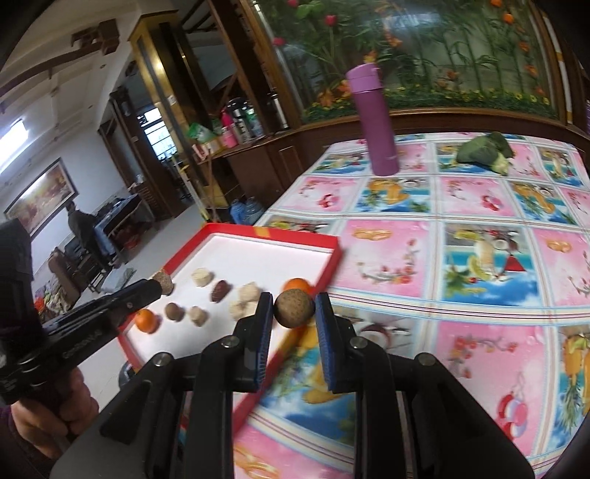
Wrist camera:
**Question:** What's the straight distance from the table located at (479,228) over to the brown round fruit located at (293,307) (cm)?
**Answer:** About 26.0 cm, straight-line.

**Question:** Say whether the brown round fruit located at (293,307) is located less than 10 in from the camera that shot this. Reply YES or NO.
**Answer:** YES

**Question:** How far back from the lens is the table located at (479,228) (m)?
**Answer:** Close to 0.213 m.

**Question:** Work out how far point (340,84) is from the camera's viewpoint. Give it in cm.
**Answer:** Somewhere near 104.0 cm.

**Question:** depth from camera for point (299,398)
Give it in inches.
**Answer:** Point (299,398) sits about 6.1 in away.

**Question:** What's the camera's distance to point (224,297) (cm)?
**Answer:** I'd say 26.7 cm.

